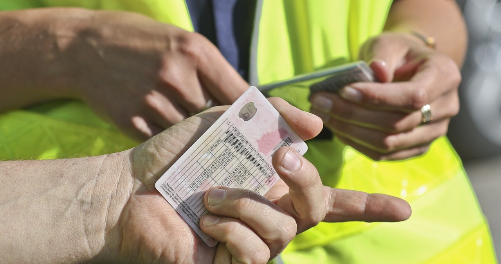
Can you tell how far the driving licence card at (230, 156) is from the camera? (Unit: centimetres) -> 33.9 cm
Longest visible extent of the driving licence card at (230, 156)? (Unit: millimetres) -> 85 mm
